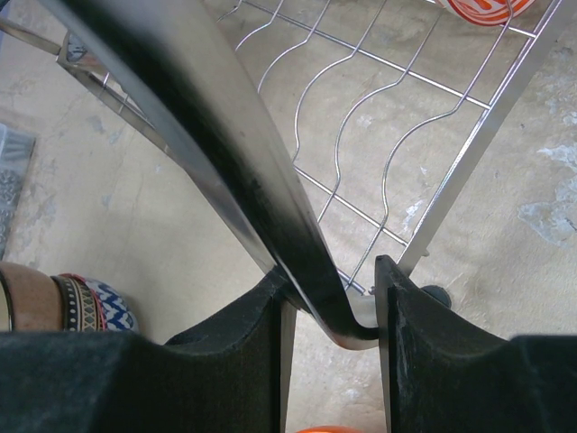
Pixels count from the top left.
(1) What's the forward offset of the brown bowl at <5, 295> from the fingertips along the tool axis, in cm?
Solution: approximately 4.5 centimeters
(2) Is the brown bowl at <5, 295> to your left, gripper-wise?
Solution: yes
